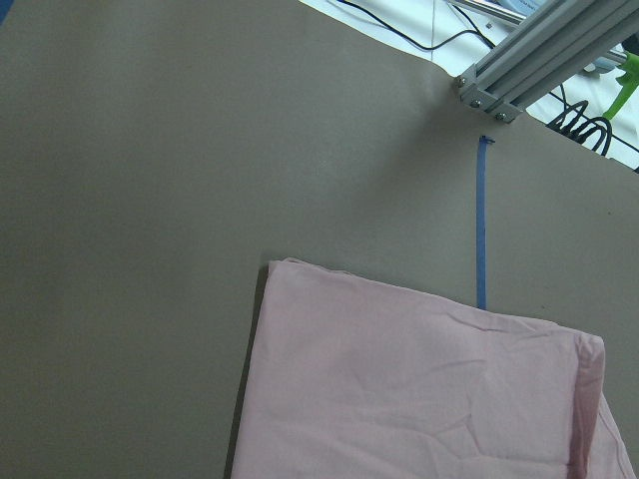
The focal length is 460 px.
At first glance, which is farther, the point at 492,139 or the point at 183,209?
the point at 492,139

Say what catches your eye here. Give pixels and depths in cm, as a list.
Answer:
- aluminium post (538, 49): 39.1 cm

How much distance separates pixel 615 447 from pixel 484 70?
0.357 metres

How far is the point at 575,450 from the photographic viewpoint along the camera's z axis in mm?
384

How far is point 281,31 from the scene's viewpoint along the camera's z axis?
1.292ft

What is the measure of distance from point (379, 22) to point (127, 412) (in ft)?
1.844

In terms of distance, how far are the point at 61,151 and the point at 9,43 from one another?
81 millimetres

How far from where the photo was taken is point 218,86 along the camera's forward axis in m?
0.351

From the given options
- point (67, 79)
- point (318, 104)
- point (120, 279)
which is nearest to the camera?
point (120, 279)

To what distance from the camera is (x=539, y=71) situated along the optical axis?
41.0 cm

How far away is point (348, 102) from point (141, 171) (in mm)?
187

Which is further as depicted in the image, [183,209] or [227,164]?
[227,164]

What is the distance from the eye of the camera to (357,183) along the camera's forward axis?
0.378 meters

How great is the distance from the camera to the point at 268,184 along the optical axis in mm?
342

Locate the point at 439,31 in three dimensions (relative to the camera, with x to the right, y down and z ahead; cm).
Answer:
(17.2, -30.3, 66.7)

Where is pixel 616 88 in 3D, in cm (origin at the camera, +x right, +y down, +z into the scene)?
(53.0, -27.5, 82.6)

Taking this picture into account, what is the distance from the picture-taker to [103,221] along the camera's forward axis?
0.285 m

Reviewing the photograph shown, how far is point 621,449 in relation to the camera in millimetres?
402
